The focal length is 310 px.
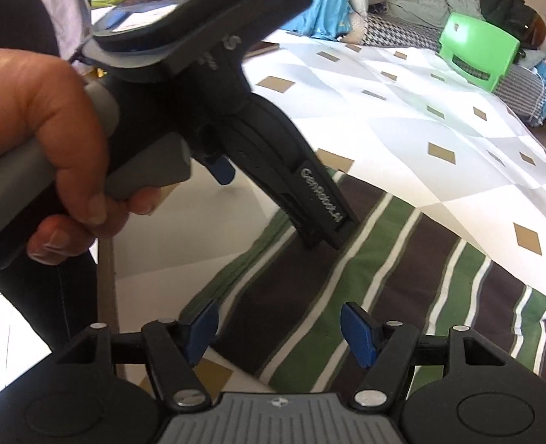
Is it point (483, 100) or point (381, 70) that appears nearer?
point (381, 70)

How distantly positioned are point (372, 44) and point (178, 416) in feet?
3.184

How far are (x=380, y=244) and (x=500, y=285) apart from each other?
0.355ft

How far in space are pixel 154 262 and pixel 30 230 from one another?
0.105 metres

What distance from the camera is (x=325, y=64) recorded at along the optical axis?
43.9 centimetres

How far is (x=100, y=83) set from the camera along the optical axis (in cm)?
8.2

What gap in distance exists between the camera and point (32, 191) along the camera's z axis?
0.252 ft

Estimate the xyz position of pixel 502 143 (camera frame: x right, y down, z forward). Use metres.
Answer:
(0.495, -0.176, 0.520)

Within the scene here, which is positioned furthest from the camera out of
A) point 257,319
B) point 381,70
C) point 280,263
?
point 381,70

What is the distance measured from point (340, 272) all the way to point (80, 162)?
0.159m

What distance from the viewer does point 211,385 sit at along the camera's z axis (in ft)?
0.457

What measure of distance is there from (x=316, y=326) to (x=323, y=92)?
1.018 ft

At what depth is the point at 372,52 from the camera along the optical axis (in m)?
0.662

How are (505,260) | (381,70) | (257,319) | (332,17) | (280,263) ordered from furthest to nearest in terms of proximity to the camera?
(332,17)
(381,70)
(505,260)
(280,263)
(257,319)

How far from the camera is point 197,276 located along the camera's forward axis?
183 millimetres

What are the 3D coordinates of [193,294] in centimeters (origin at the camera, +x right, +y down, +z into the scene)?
(-4.7, 4.2, 17.4)

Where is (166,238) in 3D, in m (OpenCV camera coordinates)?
(-0.072, 0.011, 0.199)

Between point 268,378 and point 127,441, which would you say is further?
point 268,378

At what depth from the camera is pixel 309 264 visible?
7.66 inches

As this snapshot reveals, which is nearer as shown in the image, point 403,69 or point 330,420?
point 330,420

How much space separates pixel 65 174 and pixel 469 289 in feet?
0.788

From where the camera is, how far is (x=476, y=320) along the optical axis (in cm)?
17.1

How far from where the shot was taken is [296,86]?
0.368 meters
